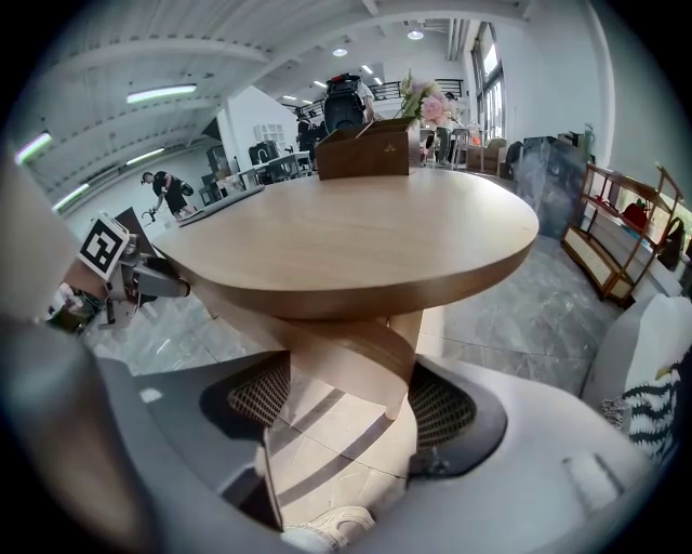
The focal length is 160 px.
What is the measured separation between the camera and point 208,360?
0.465 m

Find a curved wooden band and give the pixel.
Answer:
[346,351]

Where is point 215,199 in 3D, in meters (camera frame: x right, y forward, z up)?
(-3.576, 3.411, 2.010)

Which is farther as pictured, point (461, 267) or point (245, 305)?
point (245, 305)

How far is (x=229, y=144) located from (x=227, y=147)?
10.3cm

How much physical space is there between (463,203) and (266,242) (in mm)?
145

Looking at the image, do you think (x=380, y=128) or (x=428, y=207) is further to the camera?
(x=380, y=128)

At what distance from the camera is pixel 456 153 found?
239.8cm

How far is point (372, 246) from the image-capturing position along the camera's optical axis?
0.065 metres

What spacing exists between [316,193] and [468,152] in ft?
11.671

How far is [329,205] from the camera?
4.97 inches

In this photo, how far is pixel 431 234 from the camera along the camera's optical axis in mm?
67

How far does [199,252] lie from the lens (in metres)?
0.110

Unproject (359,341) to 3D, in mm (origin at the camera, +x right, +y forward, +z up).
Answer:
(5, 74, -32)

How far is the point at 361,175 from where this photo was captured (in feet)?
0.901

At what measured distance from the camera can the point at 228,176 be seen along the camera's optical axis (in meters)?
2.851

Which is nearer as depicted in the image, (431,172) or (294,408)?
(431,172)

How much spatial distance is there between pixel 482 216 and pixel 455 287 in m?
0.089
